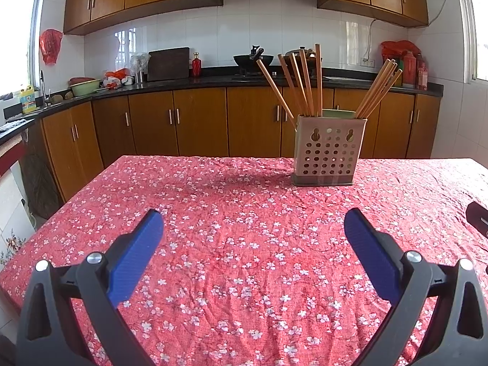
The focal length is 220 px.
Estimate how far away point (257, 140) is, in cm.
162.1
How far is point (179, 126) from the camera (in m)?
1.555
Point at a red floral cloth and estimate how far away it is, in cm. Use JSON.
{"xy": [254, 286], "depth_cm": 22.3}
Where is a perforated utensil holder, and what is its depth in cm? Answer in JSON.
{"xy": [327, 142], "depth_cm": 40.2}
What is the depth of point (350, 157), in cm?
41.5
